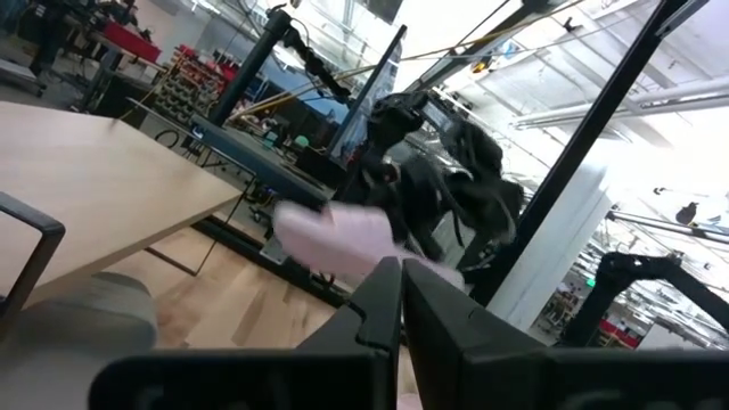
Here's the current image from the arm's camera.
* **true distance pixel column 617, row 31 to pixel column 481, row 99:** 5.7 feet.
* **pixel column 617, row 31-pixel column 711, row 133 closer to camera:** Pixel column 617, row 31.
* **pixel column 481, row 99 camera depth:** 13.0 feet.
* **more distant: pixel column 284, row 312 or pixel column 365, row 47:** Pixel column 365, row 47.
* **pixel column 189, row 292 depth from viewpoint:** 1.3 feet.
